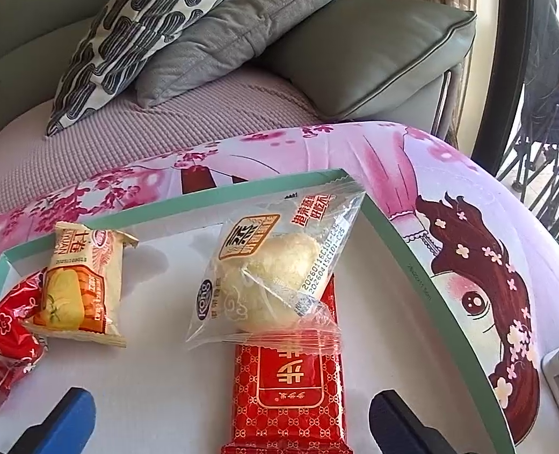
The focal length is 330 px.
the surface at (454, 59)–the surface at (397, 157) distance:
9.8 inches.
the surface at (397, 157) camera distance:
12.9 inches.
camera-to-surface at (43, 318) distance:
5.7 inches.
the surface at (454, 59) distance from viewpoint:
15.9 inches.
